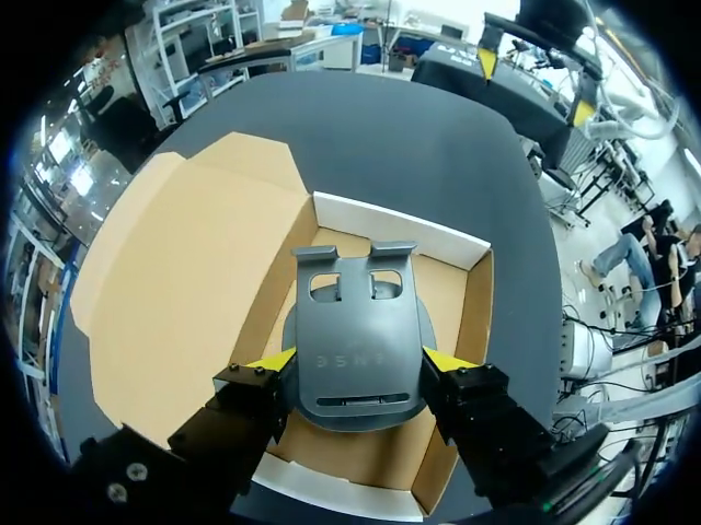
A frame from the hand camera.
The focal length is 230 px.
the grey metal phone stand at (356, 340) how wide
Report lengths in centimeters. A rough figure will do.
6 cm.
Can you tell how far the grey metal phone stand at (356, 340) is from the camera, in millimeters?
106 mm.
